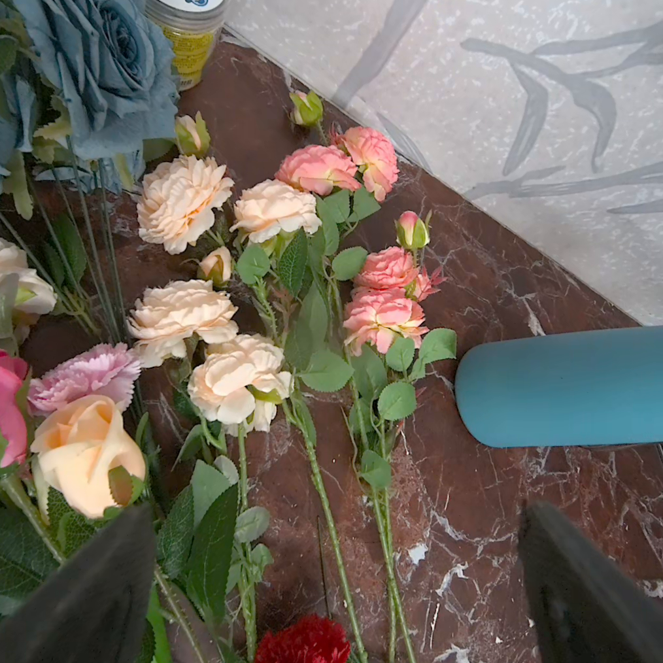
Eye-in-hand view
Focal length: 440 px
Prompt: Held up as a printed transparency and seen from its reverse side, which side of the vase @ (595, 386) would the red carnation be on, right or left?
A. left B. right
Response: B

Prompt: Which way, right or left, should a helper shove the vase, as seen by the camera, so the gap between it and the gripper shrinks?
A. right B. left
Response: B

